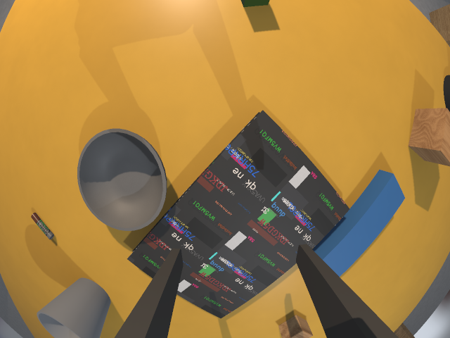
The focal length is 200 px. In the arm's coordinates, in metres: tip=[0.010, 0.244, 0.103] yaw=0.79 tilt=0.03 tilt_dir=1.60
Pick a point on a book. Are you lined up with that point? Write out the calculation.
Book: at (243, 220)
Spot straight below the gripper: (234, 219)
Offset right in the picture: about 0.009 m
Offset up in the picture: about -0.001 m
Picture right, in the arm's axes = (cos(yaw), sin(yaw)) = (cos(0.79), sin(0.79)) = (0.704, 0.710)
Picture up, in the arm's axes = (-sin(yaw), cos(yaw)) = (-0.710, 0.704)
Move = offset right * picture right + offset up * picture up = 0.009 * (0.704, 0.710) + (-0.001) * (-0.710, 0.704) = (0.007, 0.006) m
New position = tip + move = (0.010, 0.244) + (0.007, 0.006) = (0.017, 0.250) m
Length of the move = sqrt(0.007^2 + 0.006^2) = 0.009 m
Lined up (within 0.02 m)? 0.009 < 0.02, so yes
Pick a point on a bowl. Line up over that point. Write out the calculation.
Bowl: at (121, 179)
Spot straight below the gripper: (234, 219)
Offset right in the picture: about -0.109 m
Offset up in the picture: about 0.034 m
Picture right, in the arm's axes = (cos(yaw), sin(yaw)) = (cos(0.79), sin(0.79)) = (0.704, 0.710)
Picture up, in the arm's axes = (-sin(yaw), cos(yaw)) = (-0.710, 0.704)
Move = offset right * picture right + offset up * picture up = -0.109 * (0.704, 0.710) + 0.034 * (-0.710, 0.704) = (-0.101, -0.053) m
New position = tip + move = (0.010, 0.244) + (-0.101, -0.053) = (-0.091, 0.191) m
Length of the move = sqrt((-0.101)^2 + (-0.053)^2) = 0.114 m
Lined up before the move (within 0.02 m)? 0.114 >= 0.02, so no
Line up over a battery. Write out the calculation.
Battery: at (42, 226)
Spot straight below the gripper: (234, 219)
Offset right in the picture: about -0.256 m
Offset up in the picture: about -0.031 m
Picture right, in the arm's axes = (cos(yaw), sin(yaw)) = (cos(0.79), sin(0.79)) = (0.704, 0.710)
Picture up, in the arm's axes = (-sin(yaw), cos(yaw)) = (-0.710, 0.704)
Move = offset right * picture right + offset up * picture up = -0.256 * (0.704, 0.710) + (-0.031) * (-0.710, 0.704) = (-0.158, -0.204) m
New position = tip + move = (0.010, 0.244) + (-0.158, -0.204) = (-0.148, 0.040) m
Length of the move = sqrt((-0.158)^2 + (-0.204)^2) = 0.258 m
Lined up before the move (within 0.02 m)? 0.258 >= 0.02, so no
